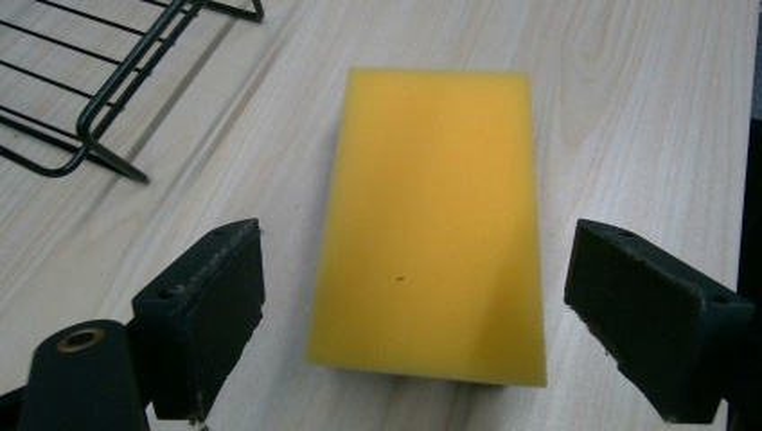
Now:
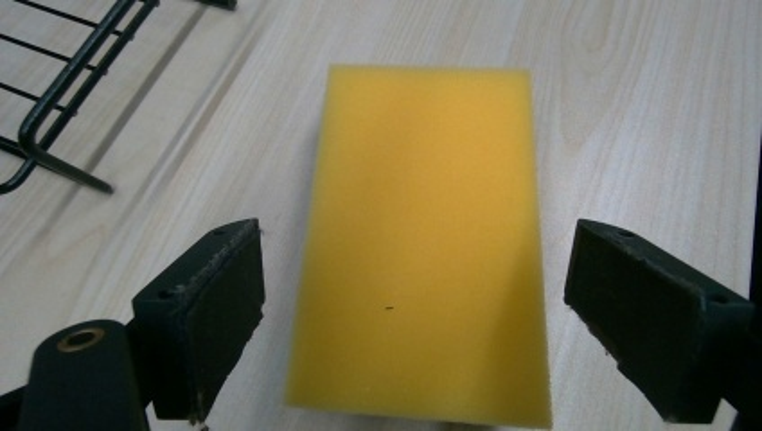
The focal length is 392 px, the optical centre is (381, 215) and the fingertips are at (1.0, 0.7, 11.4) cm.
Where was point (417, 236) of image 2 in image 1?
[425, 223]
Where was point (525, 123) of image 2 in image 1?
[524, 119]
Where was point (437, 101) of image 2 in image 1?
[445, 101]
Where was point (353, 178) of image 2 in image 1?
[368, 169]
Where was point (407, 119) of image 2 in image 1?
[417, 117]
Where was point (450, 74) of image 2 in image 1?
[457, 78]
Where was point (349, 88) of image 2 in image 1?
[366, 90]
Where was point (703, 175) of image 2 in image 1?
[694, 172]
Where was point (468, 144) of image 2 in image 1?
[472, 140]
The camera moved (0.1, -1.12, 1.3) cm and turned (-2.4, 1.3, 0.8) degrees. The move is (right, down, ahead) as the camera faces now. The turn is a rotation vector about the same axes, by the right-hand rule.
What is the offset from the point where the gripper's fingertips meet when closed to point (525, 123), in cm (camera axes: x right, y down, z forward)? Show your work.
Match in image 1: (524, 119)
Lens distortion: small
Corrected for the turn = (524, 119) rotated by (2.4, -1.3, -0.8) degrees = (514, 100)
Parallax in y = 100 − 123 = -23 px
Pixels from centre = 100 − 215 = -115 px
Depth = (focal length × move down − pixels from centre × move ahead) / parallax = (392 × (-1.12) − (-115) × 1.3) / (-23) = (-439.04 − (-149.5)) / (-23) = -289.54 / (-23) = 12.6 cm
Right of the camera = (x − centre x) × depth / focal length = (525 − 381) × 12.6 / 392 = 4.6 cm
Down from the camera = (y − centre y) × depth / focal length = (123 − 215) × 12.6 / 392 = -3.0 cm
From the fingertips = (right, down, depth) − fingertips = (4.6, -3.0, 12.6) − (1.0, 0.7, 11.4) = (3.6, -3.7, 1.2) cm
Between the fingers? no
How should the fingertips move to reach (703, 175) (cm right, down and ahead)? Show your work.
Match in image 1: (694, 172)
Lens distortion: small
Corrected for the turn = (694, 172) rotated by (2.4, -1.3, -0.8) degrees = (681, 152)
Parallax in y = 152 − 175 = -23 px
Pixels from centre = 152 − 215 = -63 px
Depth = (focal length × move down − pixels from centre × move ahead) / parallax = (392 × (-1.12) − (-63) × 1.3) / (-23) = (-439.04 − (-81.9)) / (-23) = -357.14 / (-23) = 15.5 cm
Right of the camera ≈ 12.9 cm
Down from the camera ≈ -1.6 cm
From the fingertips = (right, down, depth) − fingertips = (12.9, -1.6, 15.5) − (1.0, 0.7, 11.4) = (11.9, -2.3, 4.1) cm
Between the fingers? no
